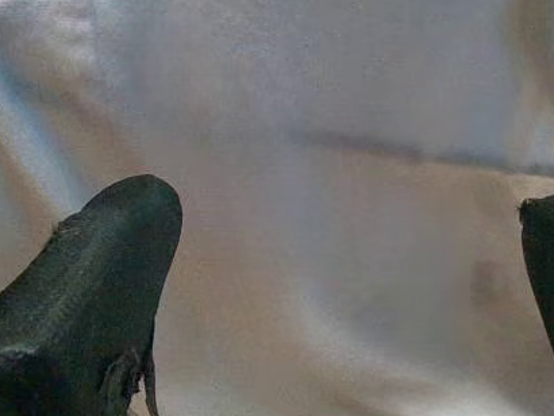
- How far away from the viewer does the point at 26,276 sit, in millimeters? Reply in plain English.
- From the viewpoint of this photo, the point at 26,276 is 71 mm away.
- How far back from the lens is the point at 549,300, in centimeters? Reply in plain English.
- The point at 549,300 has a depth from the camera of 9.1 cm.
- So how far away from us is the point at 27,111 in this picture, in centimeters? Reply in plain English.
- Measured from the camera, the point at 27,111 is 14.3 cm away.
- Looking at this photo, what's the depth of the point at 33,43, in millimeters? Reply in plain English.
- From the lens, the point at 33,43 is about 130 mm away.
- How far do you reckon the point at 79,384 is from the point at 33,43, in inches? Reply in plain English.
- A straight line from the point at 79,384 to the point at 33,43 would be 3.8 in long.
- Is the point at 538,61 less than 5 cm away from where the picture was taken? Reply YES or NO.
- NO.
